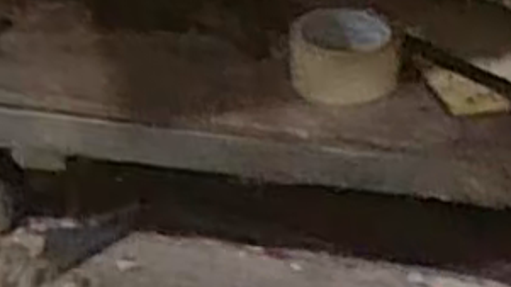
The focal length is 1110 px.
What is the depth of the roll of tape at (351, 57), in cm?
95.4
